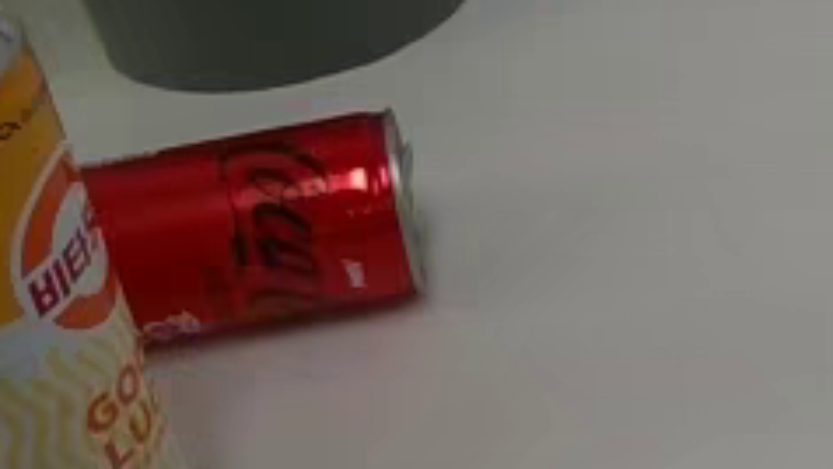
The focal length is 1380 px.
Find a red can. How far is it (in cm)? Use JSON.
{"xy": [334, 215], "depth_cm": 36.1}
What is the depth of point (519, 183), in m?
0.437
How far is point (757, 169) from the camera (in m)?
0.424
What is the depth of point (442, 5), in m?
0.542
